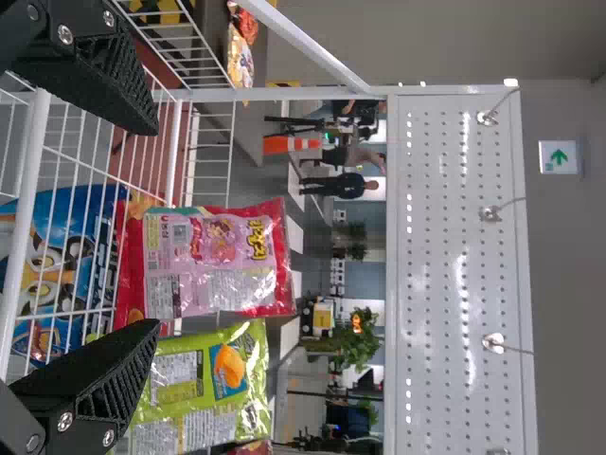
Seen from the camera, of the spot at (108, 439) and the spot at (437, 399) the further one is the spot at (437, 399).
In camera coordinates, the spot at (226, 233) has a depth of 51 centimeters.
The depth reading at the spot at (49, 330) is 49 centimeters.
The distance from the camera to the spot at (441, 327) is 50 centimeters.
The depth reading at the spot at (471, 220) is 52 centimeters.
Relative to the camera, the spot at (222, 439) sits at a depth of 48 centimeters.
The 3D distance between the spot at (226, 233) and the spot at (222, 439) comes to 27 centimeters.
